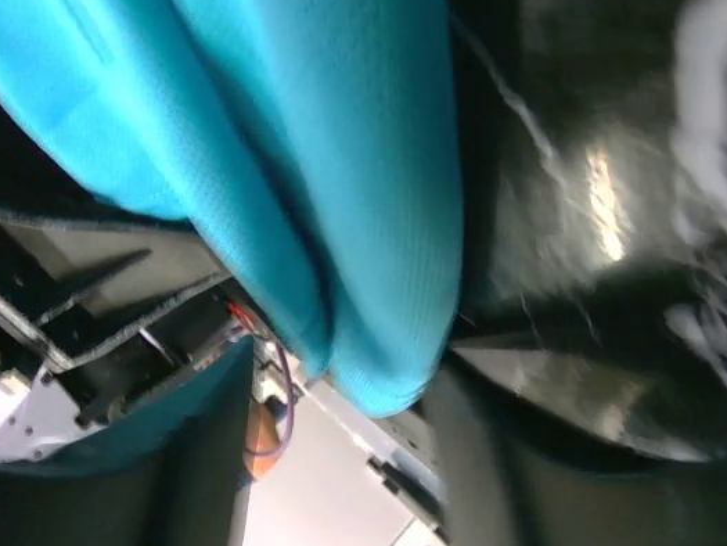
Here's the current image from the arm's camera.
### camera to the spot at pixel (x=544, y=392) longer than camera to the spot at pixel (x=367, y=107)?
Yes

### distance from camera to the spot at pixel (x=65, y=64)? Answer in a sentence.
The spot at pixel (x=65, y=64) lies at roughly 12.1 cm from the camera.

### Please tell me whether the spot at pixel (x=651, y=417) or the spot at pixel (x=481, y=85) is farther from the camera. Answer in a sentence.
When the spot at pixel (x=651, y=417) and the spot at pixel (x=481, y=85) are compared by camera distance, the farther is the spot at pixel (x=651, y=417).

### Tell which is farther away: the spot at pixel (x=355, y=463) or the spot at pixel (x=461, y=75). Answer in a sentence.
From the camera's viewpoint, the farther of the spot at pixel (x=355, y=463) and the spot at pixel (x=461, y=75) is the spot at pixel (x=355, y=463).

